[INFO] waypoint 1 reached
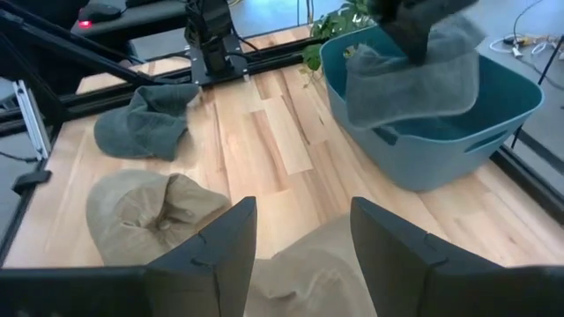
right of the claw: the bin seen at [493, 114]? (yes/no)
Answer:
Yes.
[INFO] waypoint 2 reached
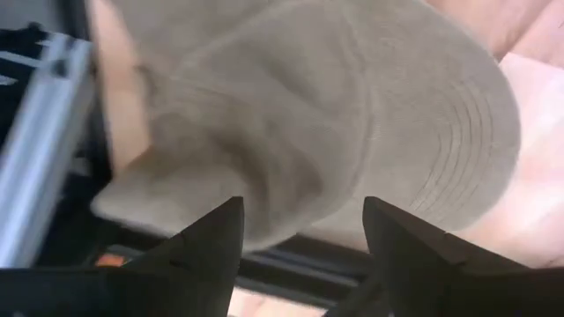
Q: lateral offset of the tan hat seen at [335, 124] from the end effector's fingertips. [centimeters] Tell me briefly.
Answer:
Estimate: 1.9cm to the right.
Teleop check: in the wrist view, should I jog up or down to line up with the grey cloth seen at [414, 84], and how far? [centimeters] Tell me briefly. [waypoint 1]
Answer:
Moving 2.7cm up aligns it.
